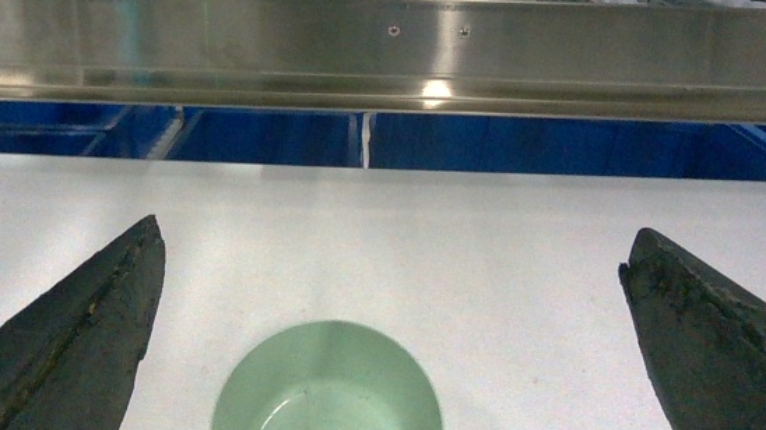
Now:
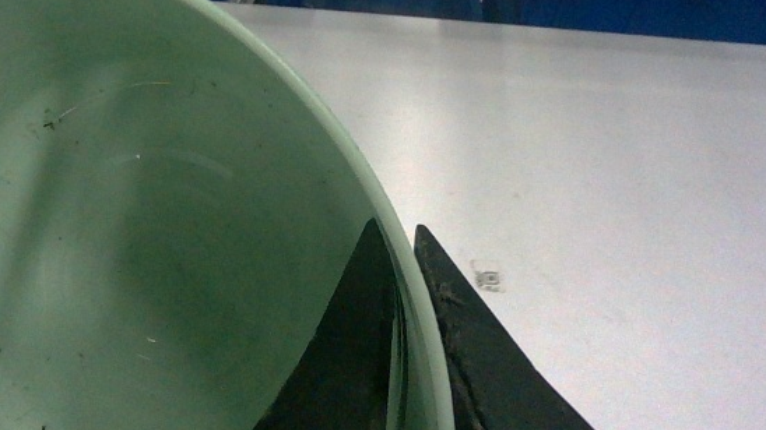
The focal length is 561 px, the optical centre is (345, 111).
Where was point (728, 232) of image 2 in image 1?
[489, 329]
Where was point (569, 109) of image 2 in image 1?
[365, 233]
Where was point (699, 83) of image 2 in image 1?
[484, 207]
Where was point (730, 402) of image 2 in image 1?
out of view
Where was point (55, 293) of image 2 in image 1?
out of view
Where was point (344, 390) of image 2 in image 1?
on the gripper
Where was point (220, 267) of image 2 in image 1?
out of view
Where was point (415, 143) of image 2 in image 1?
[218, 266]
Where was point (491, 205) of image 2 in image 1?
[276, 317]
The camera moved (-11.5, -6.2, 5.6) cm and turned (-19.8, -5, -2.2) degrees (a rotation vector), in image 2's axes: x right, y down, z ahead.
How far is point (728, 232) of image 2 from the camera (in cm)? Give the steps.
Match in image 1: (489, 329)
Lens distortion: small
Without the rotation = (489, 329) rotated by (19.8, 5, 2.2) degrees = (526, 134)
Parallax in x = 526 - 728 = -202 px
Pixels from centre = 526 - 345 = 181 px
Depth = (focal length * move right - pixels from centre * move ahead) / parallax = (561 * (-11.5) - 181 * 5.6) / (-202) = (-6451.5 - 1013.6) / (-202) = -7465.1 / (-202) = 37.0 cm
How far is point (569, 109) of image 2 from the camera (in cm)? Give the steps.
Match in image 1: (365, 233)
Lens distortion: small
Without the rotation = (365, 233) rotated by (19.8, 5, 2.2) degrees = (413, 39)
Parallax in x = 413 - 569 = -156 px
Pixels from centre = 413 - 345 = 68 px
Depth = (focal length * move right - pixels from centre * move ahead) / parallax = (561 * (-11.5) - 68 * 5.6) / (-156) = (-6451.5 - 380.8) / (-156) = -6832.3 / (-156) = 43.8 cm
